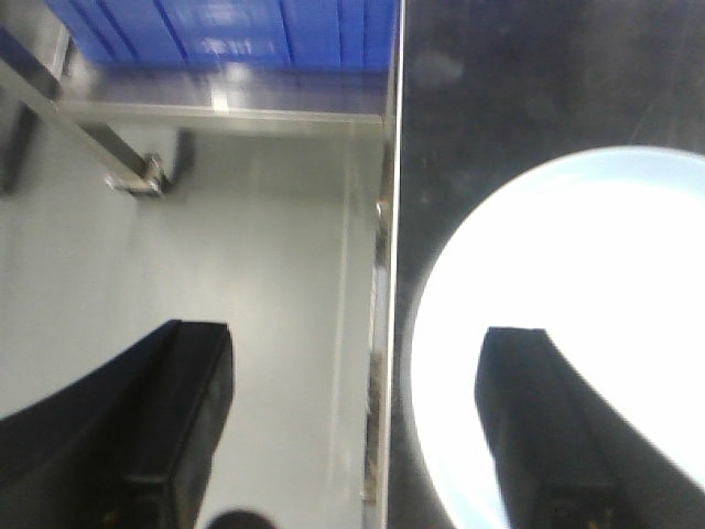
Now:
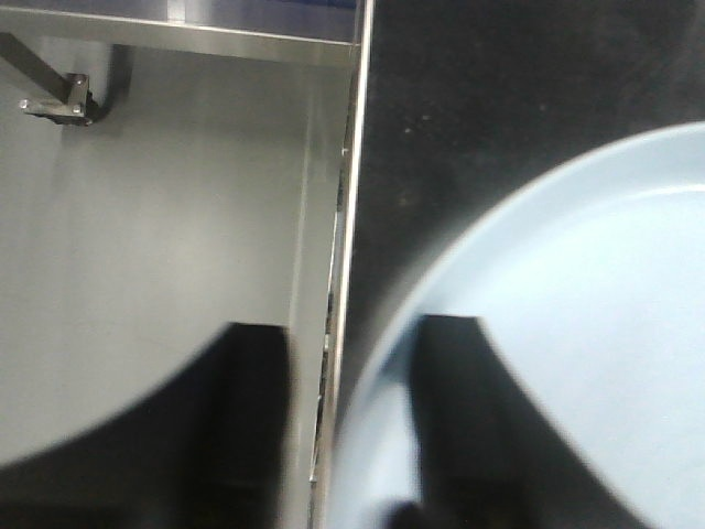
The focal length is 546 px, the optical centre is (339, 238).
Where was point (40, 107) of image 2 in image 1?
[121, 182]
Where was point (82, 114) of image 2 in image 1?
[155, 186]
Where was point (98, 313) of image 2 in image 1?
hidden
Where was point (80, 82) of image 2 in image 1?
[155, 160]
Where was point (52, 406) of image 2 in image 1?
hidden
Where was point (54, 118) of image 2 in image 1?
[132, 191]
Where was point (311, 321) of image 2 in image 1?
[354, 362]
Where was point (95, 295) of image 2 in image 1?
hidden
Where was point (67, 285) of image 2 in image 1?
[140, 335]
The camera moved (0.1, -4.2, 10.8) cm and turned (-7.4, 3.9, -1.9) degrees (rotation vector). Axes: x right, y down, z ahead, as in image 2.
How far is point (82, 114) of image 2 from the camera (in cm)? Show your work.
Match in image 1: (155, 186)
Lens distortion: small
Without the rotation = (155, 186) rotated by (7.4, -3.9, 1.9) degrees = (111, 104)
Shift in x = 111 - 82 = 29 px
Pixels from centre = 111 - 339 = -228 px
Depth = (focal length * move right - pixels from centre * move ahead) / shift = (546 * 0.1 - (-228) * 10.8) / 29 = (54.6 - (-2462.4)) / 29 = 2517 / 29 = 86.8 cm
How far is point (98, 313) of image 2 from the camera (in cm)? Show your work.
Match in image 1: hidden, so can't triangulate
Estimated depth ≈ 90.9 cm
